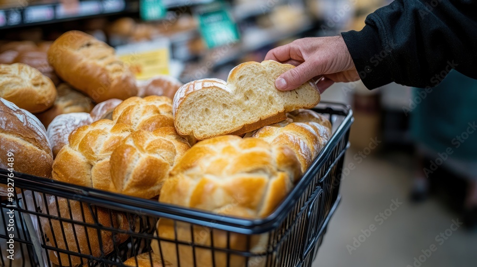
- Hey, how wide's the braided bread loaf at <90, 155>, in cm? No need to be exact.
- Around 10cm.
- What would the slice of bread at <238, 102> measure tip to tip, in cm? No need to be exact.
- Around 19cm.
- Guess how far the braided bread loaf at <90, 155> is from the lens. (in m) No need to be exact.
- Around 0.61m.
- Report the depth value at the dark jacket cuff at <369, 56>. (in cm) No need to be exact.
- Around 69cm.
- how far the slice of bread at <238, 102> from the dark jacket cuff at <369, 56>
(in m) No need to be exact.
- Around 0.20m.
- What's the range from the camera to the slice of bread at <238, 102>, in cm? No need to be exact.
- Around 66cm.
